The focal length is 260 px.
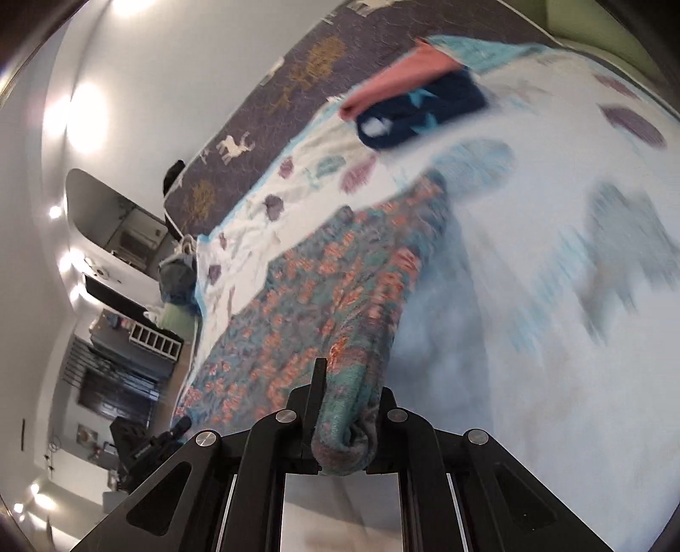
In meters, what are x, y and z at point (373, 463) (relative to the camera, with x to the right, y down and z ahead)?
(0.009, 0.049, 0.066)

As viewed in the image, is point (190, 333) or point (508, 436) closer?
point (508, 436)

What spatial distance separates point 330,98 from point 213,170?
76.1 centimetres

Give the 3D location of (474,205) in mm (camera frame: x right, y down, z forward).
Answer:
(112, -80, 194)

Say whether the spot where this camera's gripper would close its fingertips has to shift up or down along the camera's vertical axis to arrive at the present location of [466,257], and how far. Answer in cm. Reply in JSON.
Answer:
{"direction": "up", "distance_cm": 6.6}

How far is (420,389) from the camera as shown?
6.02 inches

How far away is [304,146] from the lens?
0.740 m

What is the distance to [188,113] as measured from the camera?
3.184 ft

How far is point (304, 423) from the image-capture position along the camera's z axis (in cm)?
7.5

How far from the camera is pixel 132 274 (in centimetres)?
233.3

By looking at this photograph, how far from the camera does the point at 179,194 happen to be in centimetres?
121.6

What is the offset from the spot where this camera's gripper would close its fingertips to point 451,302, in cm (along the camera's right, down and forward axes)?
(7.3, -3.4, 4.0)

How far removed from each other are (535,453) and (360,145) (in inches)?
28.85

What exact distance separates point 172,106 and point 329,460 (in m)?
1.676

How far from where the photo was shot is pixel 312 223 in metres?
0.427

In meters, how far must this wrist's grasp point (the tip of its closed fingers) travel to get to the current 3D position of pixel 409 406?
0.056

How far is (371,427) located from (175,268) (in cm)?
140.1

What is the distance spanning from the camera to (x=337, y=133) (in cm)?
66.0

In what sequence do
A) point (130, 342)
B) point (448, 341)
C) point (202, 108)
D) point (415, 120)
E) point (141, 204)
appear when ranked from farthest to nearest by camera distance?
point (130, 342) > point (141, 204) > point (202, 108) > point (415, 120) > point (448, 341)

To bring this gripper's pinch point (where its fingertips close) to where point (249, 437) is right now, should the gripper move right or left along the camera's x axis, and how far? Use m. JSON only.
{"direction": "left", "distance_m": 0.029}

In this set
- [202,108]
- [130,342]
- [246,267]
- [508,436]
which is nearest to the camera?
[508,436]

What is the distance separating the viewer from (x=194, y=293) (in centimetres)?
119.5

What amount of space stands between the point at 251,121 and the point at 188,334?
1.121m

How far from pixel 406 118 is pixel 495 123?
128mm

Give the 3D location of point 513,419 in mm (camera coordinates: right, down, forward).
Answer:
(90, 64, 106)

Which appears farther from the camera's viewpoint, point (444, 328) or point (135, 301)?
point (135, 301)

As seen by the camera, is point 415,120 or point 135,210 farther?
point 135,210
